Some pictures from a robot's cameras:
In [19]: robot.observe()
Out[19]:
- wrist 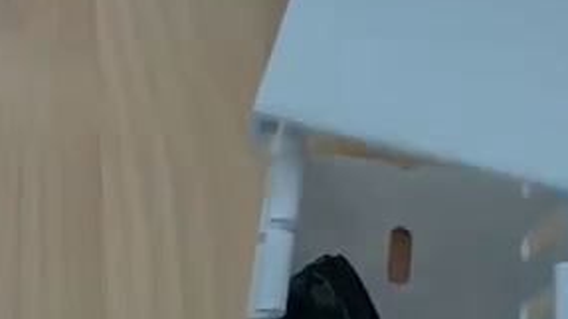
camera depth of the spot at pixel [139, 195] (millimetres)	151
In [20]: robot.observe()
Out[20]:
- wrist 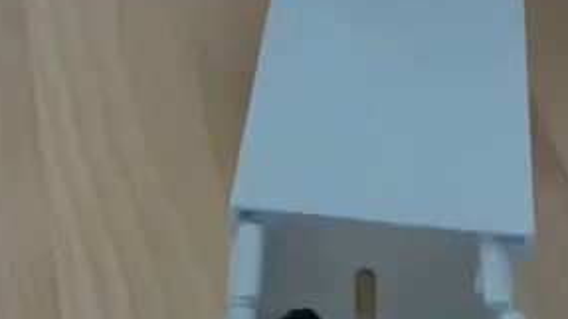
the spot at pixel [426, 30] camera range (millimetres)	119
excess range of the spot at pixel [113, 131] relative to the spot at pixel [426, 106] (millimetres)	63
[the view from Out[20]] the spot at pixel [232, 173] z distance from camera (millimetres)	164
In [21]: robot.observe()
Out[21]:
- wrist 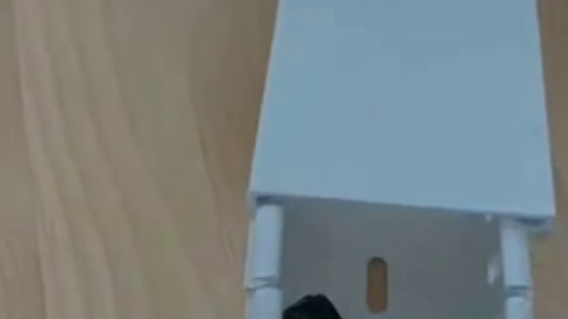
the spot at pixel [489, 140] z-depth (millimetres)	109
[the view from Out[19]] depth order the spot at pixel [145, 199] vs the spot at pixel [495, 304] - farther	spot at pixel [145, 199]
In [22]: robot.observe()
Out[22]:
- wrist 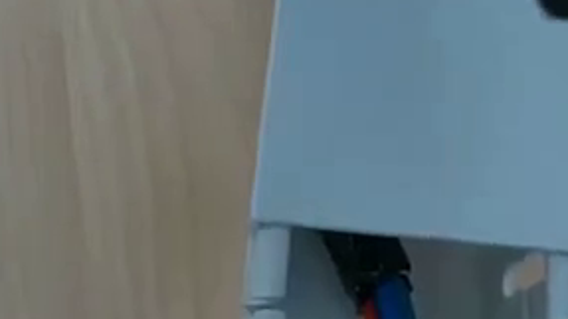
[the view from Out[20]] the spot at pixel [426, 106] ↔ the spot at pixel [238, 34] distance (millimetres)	87
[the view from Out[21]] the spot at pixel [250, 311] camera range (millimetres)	100
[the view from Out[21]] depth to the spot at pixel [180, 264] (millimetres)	151
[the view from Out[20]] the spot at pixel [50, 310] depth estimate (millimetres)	150
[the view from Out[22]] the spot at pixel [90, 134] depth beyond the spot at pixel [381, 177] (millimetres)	52
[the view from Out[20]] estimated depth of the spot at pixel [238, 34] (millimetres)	184
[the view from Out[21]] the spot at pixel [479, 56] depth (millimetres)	118
